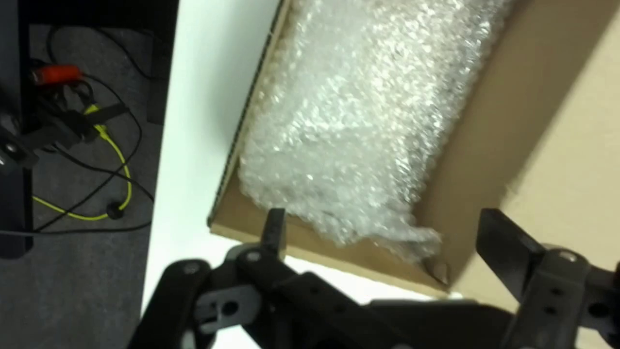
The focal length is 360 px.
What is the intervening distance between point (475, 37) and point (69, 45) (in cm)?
115.1

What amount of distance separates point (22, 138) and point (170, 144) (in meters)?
0.176

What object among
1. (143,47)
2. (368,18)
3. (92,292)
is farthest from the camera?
(92,292)

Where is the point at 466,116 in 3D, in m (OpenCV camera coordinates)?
(0.125, -0.046, 0.283)

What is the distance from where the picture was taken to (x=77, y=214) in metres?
1.198

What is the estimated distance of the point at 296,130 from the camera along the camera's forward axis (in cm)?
29.3

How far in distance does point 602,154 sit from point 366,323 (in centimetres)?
19.6

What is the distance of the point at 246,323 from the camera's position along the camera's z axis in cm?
11.6

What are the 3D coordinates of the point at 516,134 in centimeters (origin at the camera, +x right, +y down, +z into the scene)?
(12.7, -2.4, 21.8)

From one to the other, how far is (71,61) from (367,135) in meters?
1.104

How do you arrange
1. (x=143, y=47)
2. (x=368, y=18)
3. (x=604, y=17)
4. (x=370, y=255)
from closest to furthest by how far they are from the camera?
1. (x=604, y=17)
2. (x=370, y=255)
3. (x=368, y=18)
4. (x=143, y=47)

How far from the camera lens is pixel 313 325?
82mm

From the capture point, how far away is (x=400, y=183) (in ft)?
1.022

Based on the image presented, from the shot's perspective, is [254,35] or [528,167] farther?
[254,35]

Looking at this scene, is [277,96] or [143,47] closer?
[277,96]

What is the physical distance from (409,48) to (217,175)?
19.3cm

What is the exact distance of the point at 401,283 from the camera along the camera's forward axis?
23.3cm

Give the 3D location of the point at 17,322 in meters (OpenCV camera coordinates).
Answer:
(-1.095, 0.555, 1.339)

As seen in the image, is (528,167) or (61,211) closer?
(528,167)

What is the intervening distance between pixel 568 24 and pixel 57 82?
1.790 ft

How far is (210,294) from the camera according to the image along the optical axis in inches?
4.22

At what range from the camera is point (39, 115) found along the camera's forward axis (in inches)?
15.60

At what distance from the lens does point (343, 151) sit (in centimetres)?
29.8
